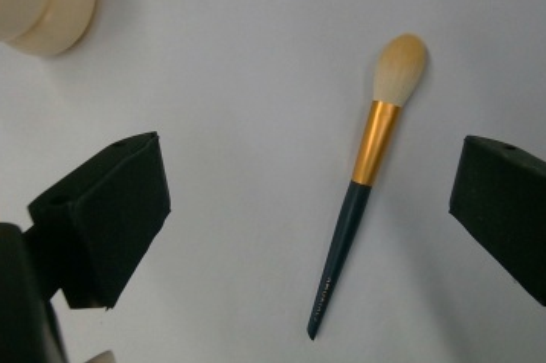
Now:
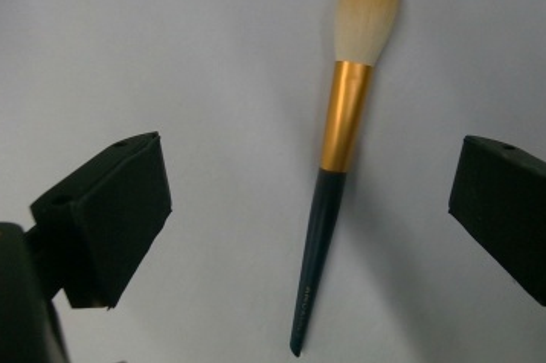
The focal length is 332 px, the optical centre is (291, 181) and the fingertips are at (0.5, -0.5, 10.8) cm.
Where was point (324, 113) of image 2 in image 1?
[359, 139]
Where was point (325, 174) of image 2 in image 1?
[355, 186]
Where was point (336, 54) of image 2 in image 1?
[373, 95]
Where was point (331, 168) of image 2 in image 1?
[361, 181]
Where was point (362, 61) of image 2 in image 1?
[393, 103]
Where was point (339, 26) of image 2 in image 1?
[378, 75]
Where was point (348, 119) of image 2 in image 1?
[378, 146]
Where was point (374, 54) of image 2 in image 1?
[403, 98]
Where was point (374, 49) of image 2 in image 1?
[403, 95]
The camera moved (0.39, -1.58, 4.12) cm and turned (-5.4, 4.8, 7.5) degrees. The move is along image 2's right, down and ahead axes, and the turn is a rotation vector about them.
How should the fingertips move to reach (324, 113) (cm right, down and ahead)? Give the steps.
Same point in image 1: (359, 139)
Lens distortion: small
Corrected for the turn = (359, 139) rotated by (5.4, -4.8, -7.5) degrees = (323, 101)
Disparity in y = 101 − 113 = -12 px
Pixels from centre = 101 − 181 = -80 px
Depth = (focal length × move down − pixels from centre × move ahead) / disparity = (332 × (-1.58) − (-80) × 4.12) / (-12) = (-524.56 − (-329.6)) / (-12) = -194.96 / (-12) = 16.2 cm
Right of the camera = (x − centre x) × depth / focal length = (324 − 291) × 16.2 / 332 = 1.6 cm
Down from the camera = (y − centre y) × depth / focal length = (113 − 181) × 16.2 / 332 = -3.3 cm
From the fingertips = (right, down, depth) − fingertips = (1.6, -3.3, 16.2) − (0.5, -0.5, 10.8) = (1.1, -2.8, 5.4) cm
Is that point where the fingertips would close? no
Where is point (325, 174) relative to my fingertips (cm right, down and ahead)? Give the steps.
Same point in image 1: (355, 186)
Lens distortion: small
Corrected for the turn = (355, 186) rotated by (5.4, -4.8, -7.5) degrees = (325, 148)
Disparity in y = 148 − 174 = -26 px
Pixels from centre = 148 − 181 = -33 px
Depth = (focal length × move down − pixels from centre × move ahead) / disparity = (332 × (-1.58) − (-33) × 4.12) / (-26) = (-524.56 − (-135.96)) / (-26) = -388.6 / (-26) = 14.9 cm
Right of the camera = (x − centre x) × depth / focal length = (325 − 291) × 14.9 / 332 = 1.5 cm
Down from the camera = (y − centre y) × depth / focal length = (174 − 181) × 14.9 / 332 = -0.3 cm
From the fingertips = (right, down, depth) − fingertips = (1.5, -0.3, 14.9) − (0.5, -0.5, 10.8) = (1.0, 0.2, 4.1) cm
Is that point where the fingertips would close? no
